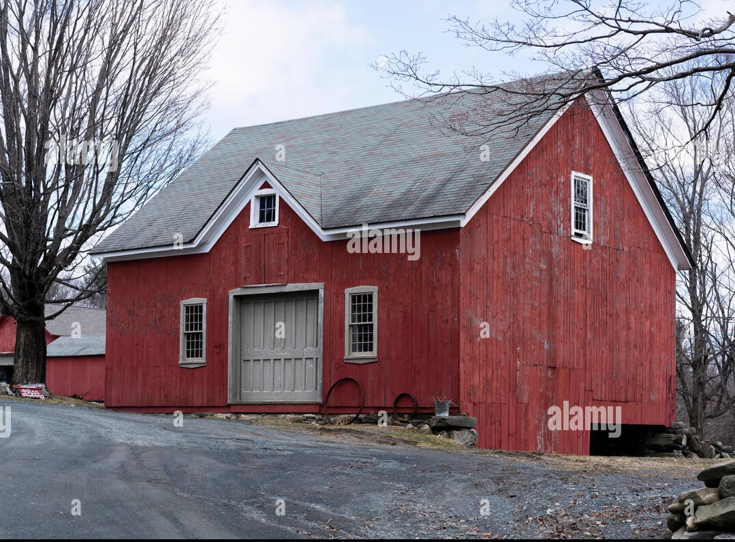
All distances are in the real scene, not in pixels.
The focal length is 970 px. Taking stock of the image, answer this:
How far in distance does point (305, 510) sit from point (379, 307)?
9.79m

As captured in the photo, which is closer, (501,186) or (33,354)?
(501,186)

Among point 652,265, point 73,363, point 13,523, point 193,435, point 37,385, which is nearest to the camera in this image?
point 13,523

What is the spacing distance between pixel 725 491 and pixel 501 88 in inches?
232

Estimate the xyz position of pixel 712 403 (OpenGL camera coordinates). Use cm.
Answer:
(1393, -537, -3888)

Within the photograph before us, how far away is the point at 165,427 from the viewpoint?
16.9 metres

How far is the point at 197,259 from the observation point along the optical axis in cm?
2175

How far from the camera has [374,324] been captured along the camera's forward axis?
18778 mm

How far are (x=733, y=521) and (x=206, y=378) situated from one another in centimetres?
1538

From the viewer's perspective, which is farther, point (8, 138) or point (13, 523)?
point (8, 138)

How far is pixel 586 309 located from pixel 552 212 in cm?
234

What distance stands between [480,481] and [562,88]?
5.39 m

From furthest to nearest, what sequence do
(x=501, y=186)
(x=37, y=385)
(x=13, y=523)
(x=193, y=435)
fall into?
1. (x=37, y=385)
2. (x=501, y=186)
3. (x=193, y=435)
4. (x=13, y=523)

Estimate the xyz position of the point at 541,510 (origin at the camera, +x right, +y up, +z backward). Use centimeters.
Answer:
(169, -232, -936)

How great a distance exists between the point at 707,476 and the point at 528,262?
11866mm

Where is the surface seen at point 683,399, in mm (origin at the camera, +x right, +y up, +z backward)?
(11071, -4485, -33712)

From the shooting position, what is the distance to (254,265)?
67.8 ft

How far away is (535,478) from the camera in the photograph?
38.4 ft

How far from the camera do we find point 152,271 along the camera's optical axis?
74.2ft

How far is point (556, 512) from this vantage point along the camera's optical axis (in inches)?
364

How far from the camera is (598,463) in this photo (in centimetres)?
1548

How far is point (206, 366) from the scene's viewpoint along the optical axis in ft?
69.9
